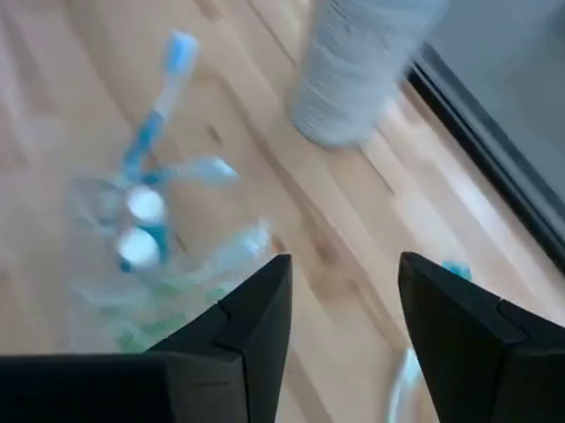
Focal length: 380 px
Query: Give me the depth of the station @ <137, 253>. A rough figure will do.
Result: I'd estimate 26 centimeters.
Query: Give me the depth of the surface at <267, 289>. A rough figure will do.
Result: I'd estimate 8 centimeters.
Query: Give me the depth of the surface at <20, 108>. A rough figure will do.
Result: I'd estimate 41 centimeters.
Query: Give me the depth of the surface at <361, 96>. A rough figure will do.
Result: I'd estimate 36 centimeters.
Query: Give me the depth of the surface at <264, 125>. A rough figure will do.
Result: I'd estimate 44 centimeters.
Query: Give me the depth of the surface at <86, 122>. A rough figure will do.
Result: I'd estimate 41 centimeters.
